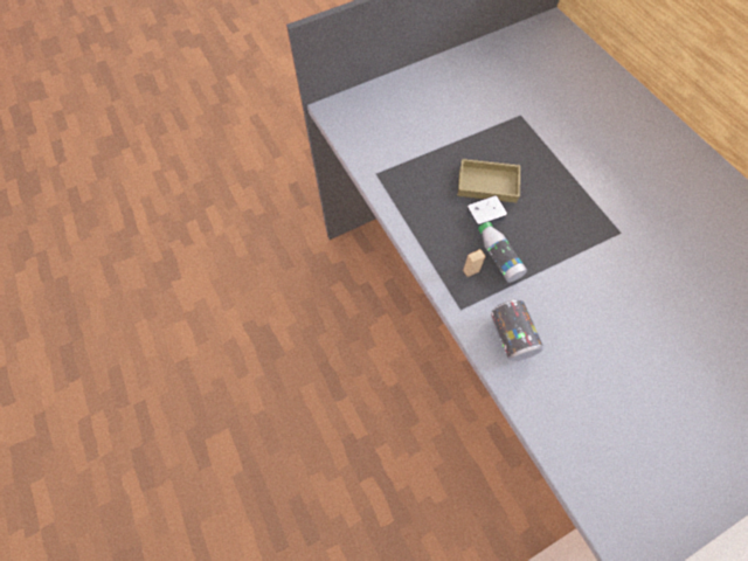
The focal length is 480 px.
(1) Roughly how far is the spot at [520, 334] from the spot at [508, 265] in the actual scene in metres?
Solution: 0.171
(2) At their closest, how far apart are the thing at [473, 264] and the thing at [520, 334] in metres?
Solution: 0.104
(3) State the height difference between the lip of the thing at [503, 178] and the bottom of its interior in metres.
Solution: 0.022
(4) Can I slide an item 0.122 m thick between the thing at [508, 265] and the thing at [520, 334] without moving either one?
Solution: no
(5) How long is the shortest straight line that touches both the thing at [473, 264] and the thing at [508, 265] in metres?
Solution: 0.037
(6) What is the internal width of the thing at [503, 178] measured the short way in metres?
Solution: 0.087
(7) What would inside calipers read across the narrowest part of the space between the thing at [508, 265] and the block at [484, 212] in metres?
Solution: 0.009
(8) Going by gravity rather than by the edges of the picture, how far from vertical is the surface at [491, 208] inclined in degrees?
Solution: 87
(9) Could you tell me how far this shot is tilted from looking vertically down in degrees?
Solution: 26
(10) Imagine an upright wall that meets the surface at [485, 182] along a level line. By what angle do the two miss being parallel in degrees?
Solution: 90
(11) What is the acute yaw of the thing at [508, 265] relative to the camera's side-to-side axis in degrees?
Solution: 66
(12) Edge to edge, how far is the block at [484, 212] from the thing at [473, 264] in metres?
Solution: 0.097
